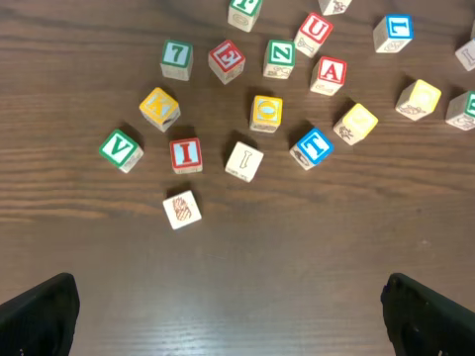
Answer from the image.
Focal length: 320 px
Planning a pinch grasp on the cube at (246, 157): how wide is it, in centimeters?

Looks like 3.2 cm.

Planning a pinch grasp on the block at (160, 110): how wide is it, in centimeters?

Looks like 3.8 cm.

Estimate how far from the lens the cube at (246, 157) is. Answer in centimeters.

Close to 33.2 cm.

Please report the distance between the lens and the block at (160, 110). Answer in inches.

The camera is 13.2 in from the block at (160, 110).

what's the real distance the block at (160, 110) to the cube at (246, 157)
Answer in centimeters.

Around 10.2 cm, point to point.

